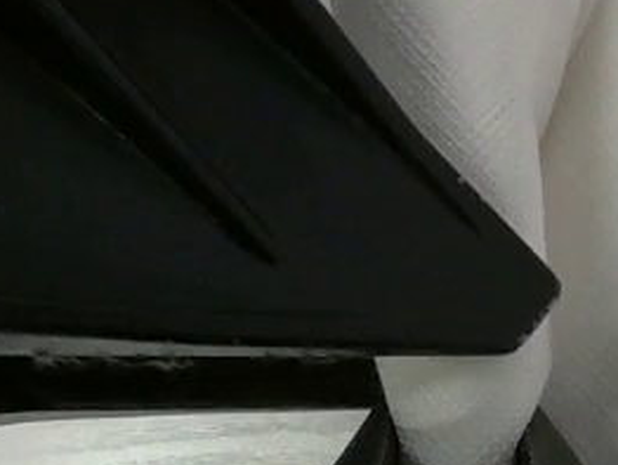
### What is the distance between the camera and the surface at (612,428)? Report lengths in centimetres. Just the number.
13.7

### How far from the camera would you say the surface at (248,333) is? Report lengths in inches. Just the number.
4.0

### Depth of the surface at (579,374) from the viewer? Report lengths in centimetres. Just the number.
14.1

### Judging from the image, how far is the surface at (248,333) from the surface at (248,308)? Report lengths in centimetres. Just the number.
0.3

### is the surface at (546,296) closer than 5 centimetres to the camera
no

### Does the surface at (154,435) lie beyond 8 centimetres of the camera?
yes

